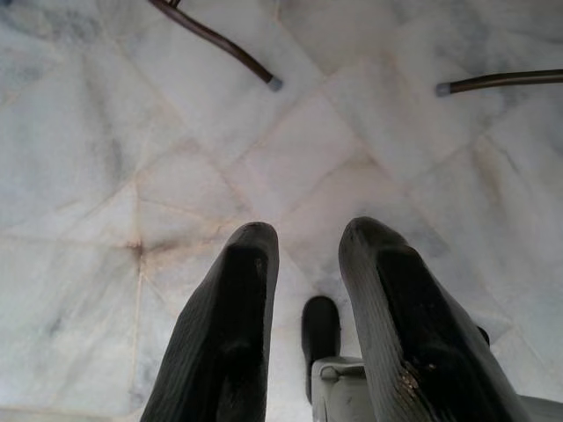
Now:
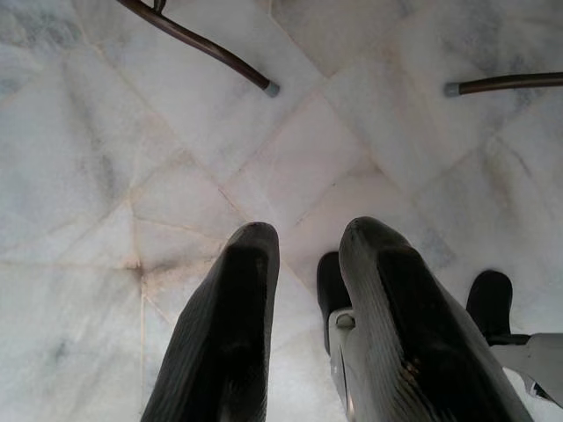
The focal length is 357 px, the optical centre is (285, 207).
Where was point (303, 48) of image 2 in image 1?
[306, 49]
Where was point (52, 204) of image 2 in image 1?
[61, 183]
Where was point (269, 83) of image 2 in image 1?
[272, 77]
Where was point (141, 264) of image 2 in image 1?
[141, 243]
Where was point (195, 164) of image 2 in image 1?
[199, 151]
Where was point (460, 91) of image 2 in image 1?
[450, 90]
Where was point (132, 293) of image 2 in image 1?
[130, 271]
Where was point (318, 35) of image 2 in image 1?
[319, 37]
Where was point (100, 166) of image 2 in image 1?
[110, 149]
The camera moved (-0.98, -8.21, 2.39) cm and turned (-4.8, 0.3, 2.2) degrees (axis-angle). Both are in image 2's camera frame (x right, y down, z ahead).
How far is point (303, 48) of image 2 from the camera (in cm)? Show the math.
In image 1: (306, 49)
Lens distortion: small
With the camera's turn undone = (306, 49) rotated by (4.8, -0.3, -2.2) degrees = (298, 11)
Parallax in y = 11 - 48 = -37 px
Pixels from centre = 11 - 207 = -196 px
Depth = (focal length · move down - pixels from centre · move ahead) / parallax = (357 · (-8.21) - (-196) · 2.39) / (-37) = (-2930.97 - (-468.44)) / (-37) = -2462.53 / (-37) = 66.6 cm
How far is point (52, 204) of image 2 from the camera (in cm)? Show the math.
In image 1: (61, 183)
Lens distortion: small
With the camera's turn undone = (61, 183) rotated by (4.8, -0.3, -2.2) degrees = (55, 161)
Parallax in y = 161 - 204 = -43 px
Pixels from centre = 161 - 207 = -46 px
Depth = (focal length · move down - pixels from centre · move ahead) / parallax = (357 · (-8.21) - (-46) · 2.39) / (-43) = (-2930.97 - (-109.94)) / (-43) = -2821.03 / (-43) = 65.6 cm
